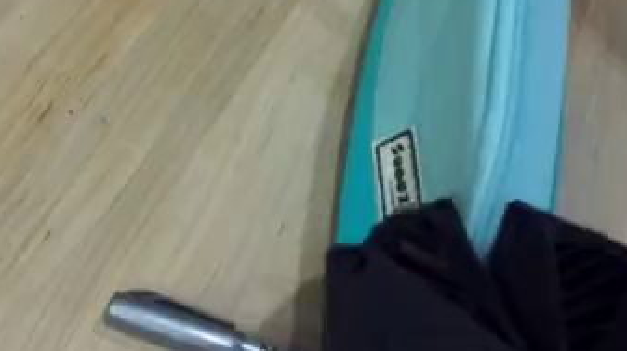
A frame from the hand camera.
Query: How much more depth does the point at (579, 101) have than the point at (112, 253)?
Result: 0.105 meters
Query: How much more depth does the point at (272, 13) have than the point at (244, 195)?
Result: 0.048 meters
Query: Find the distance between the point at (53, 164) and the camera.
Result: 0.243 meters
Query: Need depth of the point at (201, 234) from the camera.
Result: 0.247 meters
Query: depth of the point at (226, 307)
Result: 0.237 meters
Query: How much distance lies between the point at (53, 164) and the point at (226, 307), point to point?
Result: 0.081 meters
